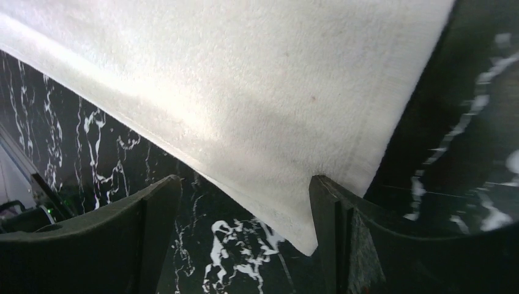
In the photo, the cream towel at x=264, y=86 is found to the right of the gripper.
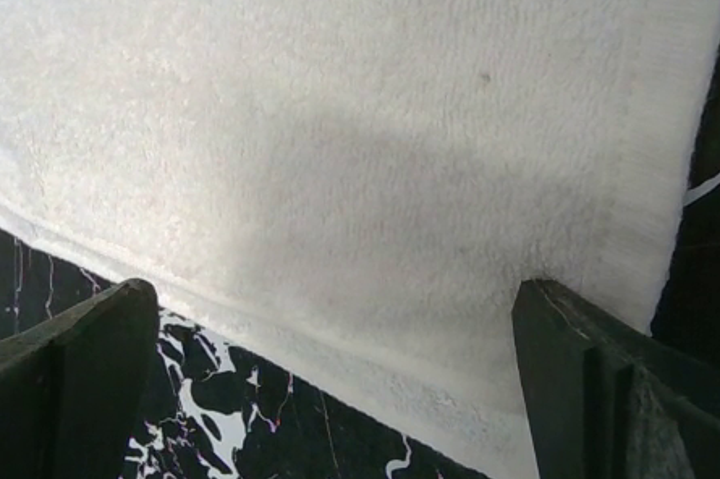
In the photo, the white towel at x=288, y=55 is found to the left of the gripper.
